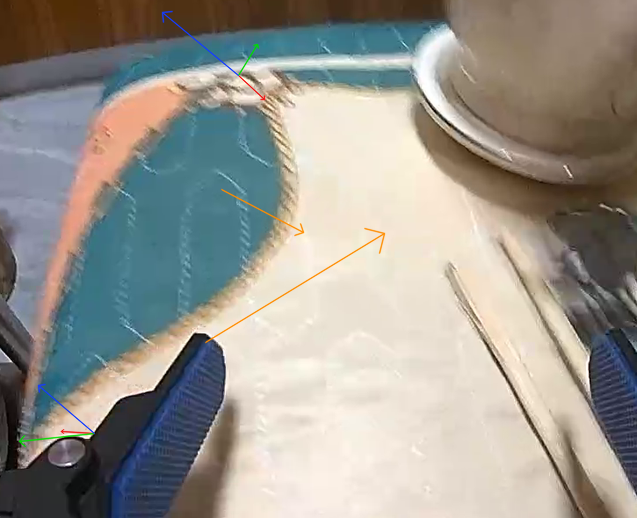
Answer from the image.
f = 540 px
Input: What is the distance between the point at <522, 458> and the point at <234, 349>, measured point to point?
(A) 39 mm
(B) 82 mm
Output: (B)
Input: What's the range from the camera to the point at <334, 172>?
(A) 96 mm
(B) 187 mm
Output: (B)
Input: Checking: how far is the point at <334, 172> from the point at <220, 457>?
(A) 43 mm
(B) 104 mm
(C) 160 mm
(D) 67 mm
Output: (B)
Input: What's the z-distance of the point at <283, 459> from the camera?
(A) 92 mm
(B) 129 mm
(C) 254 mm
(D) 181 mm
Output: (B)
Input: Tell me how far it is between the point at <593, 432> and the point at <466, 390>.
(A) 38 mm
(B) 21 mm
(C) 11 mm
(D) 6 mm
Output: (A)
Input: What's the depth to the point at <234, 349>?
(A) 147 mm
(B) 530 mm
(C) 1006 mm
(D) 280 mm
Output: (A)
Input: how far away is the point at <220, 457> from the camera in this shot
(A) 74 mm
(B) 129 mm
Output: (B)
